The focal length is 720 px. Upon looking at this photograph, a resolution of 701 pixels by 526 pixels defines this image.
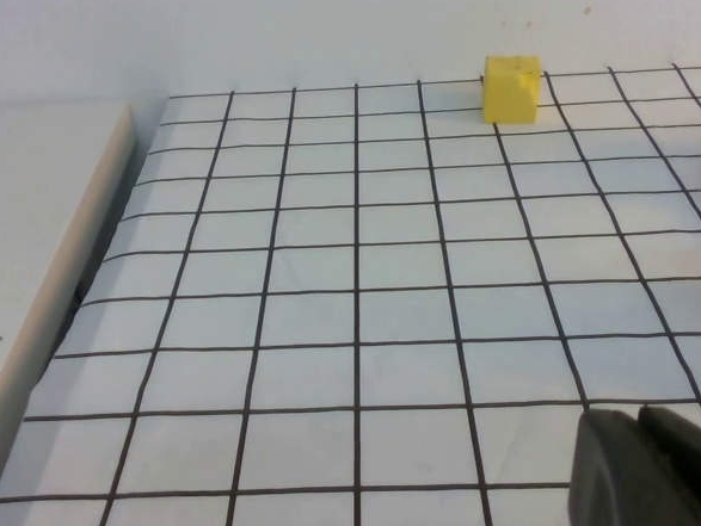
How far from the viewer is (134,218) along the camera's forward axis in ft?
1.682

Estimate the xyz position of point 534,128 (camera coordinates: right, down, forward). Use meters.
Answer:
(0.148, -0.109, 0.589)

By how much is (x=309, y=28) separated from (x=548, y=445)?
16.44 inches

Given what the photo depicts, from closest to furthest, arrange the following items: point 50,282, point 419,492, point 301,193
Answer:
1. point 419,492
2. point 50,282
3. point 301,193

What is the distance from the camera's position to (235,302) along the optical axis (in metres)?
0.439

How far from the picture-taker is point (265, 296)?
443 millimetres

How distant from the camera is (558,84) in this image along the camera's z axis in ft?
2.119

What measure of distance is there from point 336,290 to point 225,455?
0.130 metres

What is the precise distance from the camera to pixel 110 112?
0.634 m

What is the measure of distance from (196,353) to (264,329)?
0.133 ft

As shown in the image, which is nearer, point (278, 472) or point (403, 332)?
point (278, 472)

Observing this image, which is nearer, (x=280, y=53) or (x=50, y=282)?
(x=50, y=282)

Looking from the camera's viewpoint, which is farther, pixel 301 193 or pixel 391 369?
pixel 301 193

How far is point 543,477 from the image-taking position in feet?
1.106

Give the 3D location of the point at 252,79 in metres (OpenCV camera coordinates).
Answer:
(-0.087, -0.164, 0.652)

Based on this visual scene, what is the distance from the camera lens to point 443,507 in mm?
327

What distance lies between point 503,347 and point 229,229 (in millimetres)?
205

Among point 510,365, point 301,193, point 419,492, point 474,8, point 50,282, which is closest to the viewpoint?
point 419,492

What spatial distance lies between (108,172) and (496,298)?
0.326 metres

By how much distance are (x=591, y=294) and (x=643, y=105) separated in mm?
255

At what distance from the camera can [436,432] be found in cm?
35.8

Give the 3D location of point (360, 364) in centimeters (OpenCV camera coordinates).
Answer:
(0.5, 5.6, 39.6)

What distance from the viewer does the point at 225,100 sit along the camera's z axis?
2.129 feet
